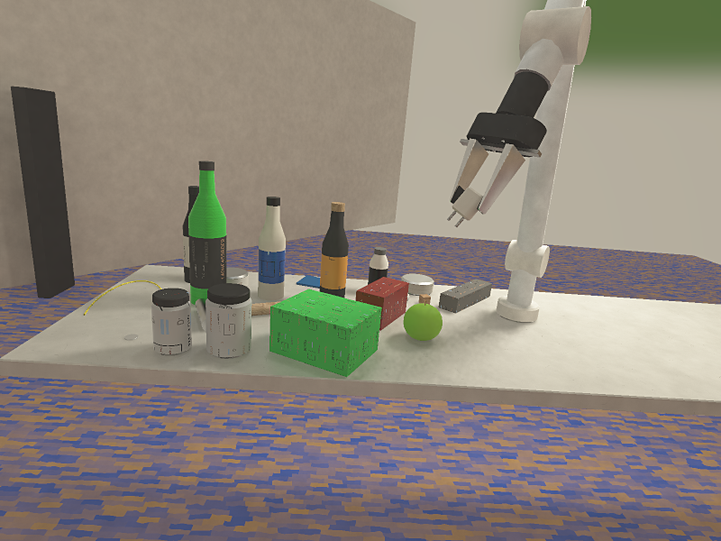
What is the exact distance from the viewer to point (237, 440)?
164.7cm

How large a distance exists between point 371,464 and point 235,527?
1.624 feet

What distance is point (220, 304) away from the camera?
0.728 m

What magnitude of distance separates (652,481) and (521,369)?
1251 millimetres

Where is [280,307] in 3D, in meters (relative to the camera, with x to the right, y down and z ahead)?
(-0.136, 0.064, 0.767)

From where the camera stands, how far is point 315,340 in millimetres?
742

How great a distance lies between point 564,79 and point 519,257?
36.5 centimetres

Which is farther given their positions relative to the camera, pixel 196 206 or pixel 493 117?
pixel 196 206

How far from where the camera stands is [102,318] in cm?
86.7

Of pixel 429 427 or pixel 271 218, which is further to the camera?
pixel 429 427

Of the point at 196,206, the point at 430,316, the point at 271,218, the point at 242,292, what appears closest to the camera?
the point at 242,292

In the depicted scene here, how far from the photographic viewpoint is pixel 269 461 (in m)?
1.557

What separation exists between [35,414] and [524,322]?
178.1 centimetres

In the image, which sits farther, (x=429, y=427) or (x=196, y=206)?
(x=429, y=427)

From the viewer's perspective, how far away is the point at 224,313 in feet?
2.386

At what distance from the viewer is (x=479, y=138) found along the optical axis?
0.653m

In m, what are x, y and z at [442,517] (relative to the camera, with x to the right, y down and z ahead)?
(0.251, 0.758, 1.385)

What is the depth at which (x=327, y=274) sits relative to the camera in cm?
101.2

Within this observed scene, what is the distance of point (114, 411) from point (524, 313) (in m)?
1.579

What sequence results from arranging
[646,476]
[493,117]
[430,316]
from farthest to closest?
[646,476]
[430,316]
[493,117]

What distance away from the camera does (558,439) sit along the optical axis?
180.9 cm

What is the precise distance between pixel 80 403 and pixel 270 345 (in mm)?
1428

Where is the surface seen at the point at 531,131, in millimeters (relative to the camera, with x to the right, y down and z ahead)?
(226, -184, 597)
